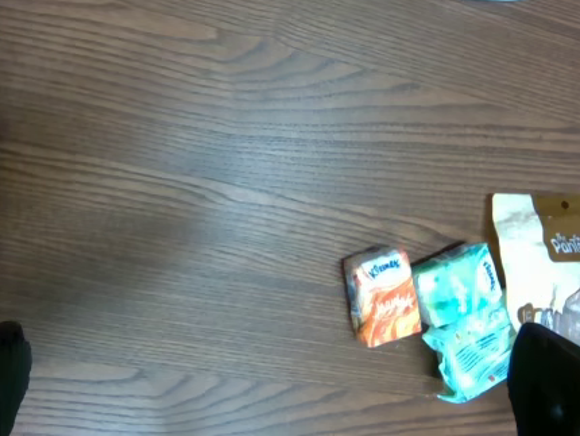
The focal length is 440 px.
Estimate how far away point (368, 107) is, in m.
0.39
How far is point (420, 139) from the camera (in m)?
0.40
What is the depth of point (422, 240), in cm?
40.2
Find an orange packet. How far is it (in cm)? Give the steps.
Location: (381, 292)
Edges: (372, 248), (390, 340)
Size in the image = sqrt((390 - 372)^2 + (340 - 248)^2) = 94 px
Real size ≈ 7.8 cm
Distance = focal length * real size / size in the image = 440 * 7.8 / 94 = 36.5 cm
